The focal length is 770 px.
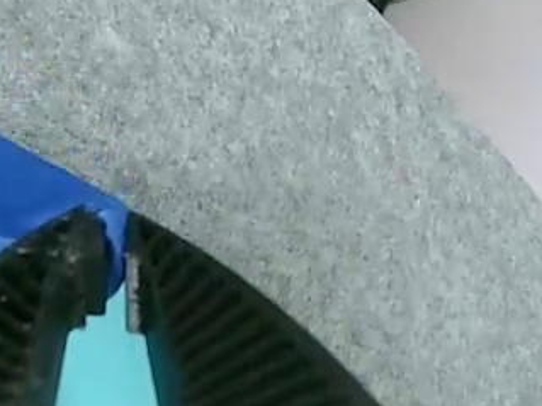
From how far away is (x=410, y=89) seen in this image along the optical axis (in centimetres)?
39.5

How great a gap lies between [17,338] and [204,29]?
0.243 metres

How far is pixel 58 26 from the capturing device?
284 mm

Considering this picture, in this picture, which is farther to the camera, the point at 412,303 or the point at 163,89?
the point at 412,303

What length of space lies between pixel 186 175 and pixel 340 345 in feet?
0.357

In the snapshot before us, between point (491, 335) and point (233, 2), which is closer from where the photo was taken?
point (233, 2)

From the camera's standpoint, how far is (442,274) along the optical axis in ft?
1.316

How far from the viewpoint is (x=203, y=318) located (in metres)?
0.110

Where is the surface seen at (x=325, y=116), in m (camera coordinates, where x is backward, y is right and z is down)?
(-0.362, 0.025, -0.040)

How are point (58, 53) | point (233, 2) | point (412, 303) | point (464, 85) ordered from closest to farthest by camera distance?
point (58, 53)
point (233, 2)
point (412, 303)
point (464, 85)

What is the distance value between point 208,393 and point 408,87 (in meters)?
0.319

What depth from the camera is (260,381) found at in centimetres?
9.7

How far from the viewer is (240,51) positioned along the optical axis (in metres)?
0.335

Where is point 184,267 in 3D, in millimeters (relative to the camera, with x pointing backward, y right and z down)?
(-121, -14, 10)

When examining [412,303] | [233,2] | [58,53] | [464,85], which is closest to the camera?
[58,53]

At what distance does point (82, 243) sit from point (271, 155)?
0.222 meters

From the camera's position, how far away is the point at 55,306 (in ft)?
0.360

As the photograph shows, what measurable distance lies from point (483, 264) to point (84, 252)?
328 millimetres

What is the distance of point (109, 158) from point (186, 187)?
0.119ft

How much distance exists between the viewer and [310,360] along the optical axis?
10.0 centimetres

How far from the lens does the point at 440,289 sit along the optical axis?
40.0 centimetres

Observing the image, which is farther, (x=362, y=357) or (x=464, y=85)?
(x=464, y=85)

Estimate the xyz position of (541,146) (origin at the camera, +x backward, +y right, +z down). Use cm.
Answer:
(-83.5, 27.3, -5.9)
